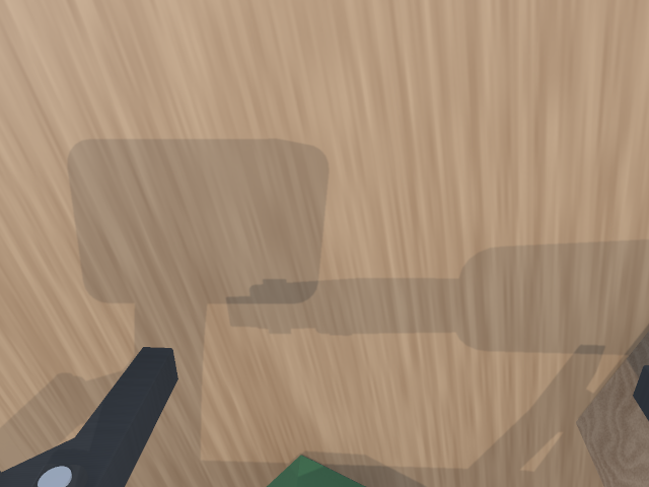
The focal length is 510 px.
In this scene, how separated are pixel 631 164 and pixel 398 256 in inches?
2.15

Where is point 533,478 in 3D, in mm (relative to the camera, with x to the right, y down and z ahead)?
(67, 75, 157)

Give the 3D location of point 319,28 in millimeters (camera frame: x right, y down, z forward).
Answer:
(-1, -41, 97)

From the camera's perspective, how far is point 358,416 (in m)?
0.15

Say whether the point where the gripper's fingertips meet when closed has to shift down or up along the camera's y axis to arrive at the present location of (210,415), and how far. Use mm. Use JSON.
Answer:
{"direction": "down", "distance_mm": 22}

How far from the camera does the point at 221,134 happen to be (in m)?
0.11

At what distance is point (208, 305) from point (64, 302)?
3.6cm

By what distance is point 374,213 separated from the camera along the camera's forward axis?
11.5 centimetres

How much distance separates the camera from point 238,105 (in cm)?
10.6

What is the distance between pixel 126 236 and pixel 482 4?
9.2 cm

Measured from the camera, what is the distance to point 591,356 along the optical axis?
5.17 inches

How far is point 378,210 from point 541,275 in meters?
0.04

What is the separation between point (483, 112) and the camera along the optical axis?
0.10 m

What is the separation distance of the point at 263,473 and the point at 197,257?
0.08m

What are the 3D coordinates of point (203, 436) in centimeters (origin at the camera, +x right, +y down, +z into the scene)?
(-3.6, 5.8, 15.7)

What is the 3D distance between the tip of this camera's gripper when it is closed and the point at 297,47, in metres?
0.07

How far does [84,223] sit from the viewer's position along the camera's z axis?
0.12 meters

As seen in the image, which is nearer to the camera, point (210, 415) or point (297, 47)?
point (297, 47)

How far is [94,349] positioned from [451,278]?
97 mm

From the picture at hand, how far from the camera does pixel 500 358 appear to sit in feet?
0.44

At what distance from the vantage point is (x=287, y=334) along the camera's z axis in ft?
0.44
